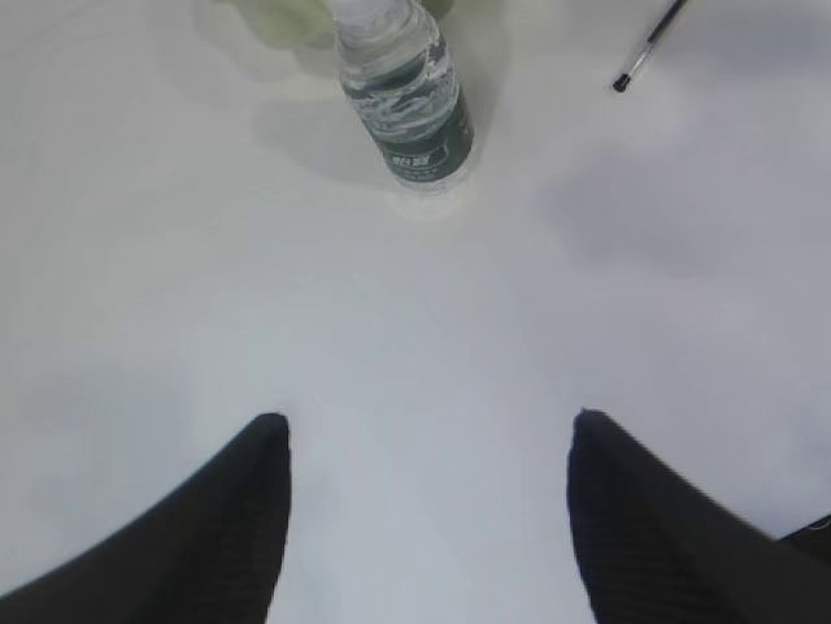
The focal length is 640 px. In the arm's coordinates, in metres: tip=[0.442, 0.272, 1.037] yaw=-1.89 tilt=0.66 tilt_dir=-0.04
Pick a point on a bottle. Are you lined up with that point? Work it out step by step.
Bottle: pixel (399, 81)
Going straight down, the gripper lands at: (520, 464)
Gap right in the image ≈ -0.042 m
Gap up in the image ≈ 0.176 m
Image right, in the arm's axes = (cos(yaw), sin(yaw)) = (cos(-1.89), sin(-1.89)) = (-0.314, -0.949)
Image up, in the arm's axes = (-sin(yaw), cos(yaw)) = (0.949, -0.314)
Move = gap right × image right + gap up × image up = -0.042 × (-0.314, -0.949) + 0.176 × (0.949, -0.314) = (0.180, -0.015) m
Goal = tip + move = (0.442, 0.272) + (0.180, -0.015) = (0.622, 0.257) m
Length of the move = √(0.180² + (-0.015)²) = 0.181 m
Lined up (within 0.02 m)? 0.181 ≥ 0.02, so no
